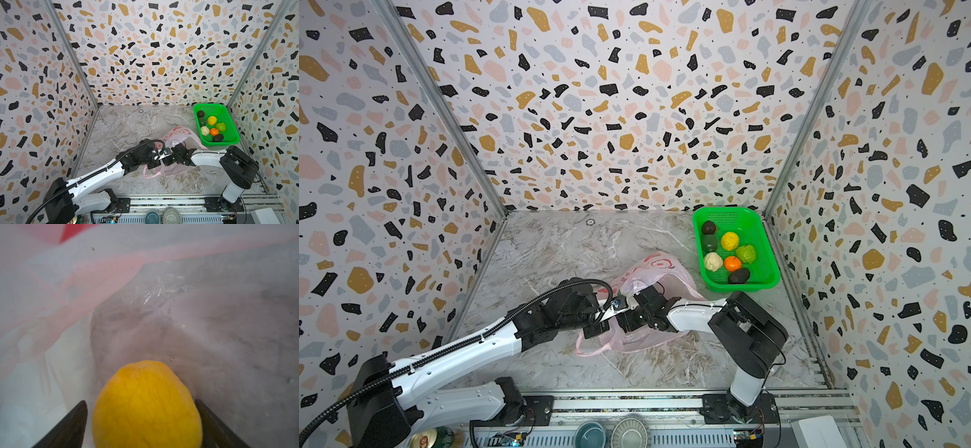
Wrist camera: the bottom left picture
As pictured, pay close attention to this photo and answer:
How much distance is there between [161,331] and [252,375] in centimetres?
7.1

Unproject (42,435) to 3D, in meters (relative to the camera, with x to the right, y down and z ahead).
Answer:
(-0.140, 0.122, 0.155)

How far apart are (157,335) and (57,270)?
0.20 metres

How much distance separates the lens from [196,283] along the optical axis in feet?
0.36

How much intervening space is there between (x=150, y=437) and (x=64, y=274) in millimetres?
221

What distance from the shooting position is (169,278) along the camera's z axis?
120 millimetres

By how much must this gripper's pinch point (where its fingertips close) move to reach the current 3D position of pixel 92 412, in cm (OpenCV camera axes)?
(-5.4, 2.8, 3.8)

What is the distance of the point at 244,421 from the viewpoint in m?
0.09

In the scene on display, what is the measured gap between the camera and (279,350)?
88mm

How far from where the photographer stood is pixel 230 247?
10.6 cm

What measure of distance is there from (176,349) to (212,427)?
5.3 centimetres

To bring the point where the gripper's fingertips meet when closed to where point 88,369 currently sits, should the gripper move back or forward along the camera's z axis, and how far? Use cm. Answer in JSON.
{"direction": "forward", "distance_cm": 4.7}

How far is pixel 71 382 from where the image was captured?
14.8 cm

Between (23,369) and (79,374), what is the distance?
0.13 metres

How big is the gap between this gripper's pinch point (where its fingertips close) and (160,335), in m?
0.06

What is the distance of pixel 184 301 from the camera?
11.2 cm

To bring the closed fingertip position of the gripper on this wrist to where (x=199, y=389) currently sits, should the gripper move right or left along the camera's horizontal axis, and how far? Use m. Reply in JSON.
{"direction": "right", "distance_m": 0.046}

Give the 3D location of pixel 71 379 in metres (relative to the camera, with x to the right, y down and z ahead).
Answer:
(-0.096, 0.050, 0.149)

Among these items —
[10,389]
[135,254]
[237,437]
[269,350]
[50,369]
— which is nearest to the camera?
[237,437]

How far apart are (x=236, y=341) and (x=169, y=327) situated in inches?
1.95

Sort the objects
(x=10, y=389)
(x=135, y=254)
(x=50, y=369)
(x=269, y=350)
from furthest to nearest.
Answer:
1. (x=10, y=389)
2. (x=50, y=369)
3. (x=135, y=254)
4. (x=269, y=350)

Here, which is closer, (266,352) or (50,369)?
(266,352)

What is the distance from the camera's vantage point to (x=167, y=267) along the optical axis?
122 mm

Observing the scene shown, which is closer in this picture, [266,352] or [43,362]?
[266,352]

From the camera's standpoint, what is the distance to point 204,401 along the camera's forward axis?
0.10 m

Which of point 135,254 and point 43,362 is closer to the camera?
point 135,254

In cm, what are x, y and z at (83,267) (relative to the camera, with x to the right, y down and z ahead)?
(-9.2, -9.0, 16.7)
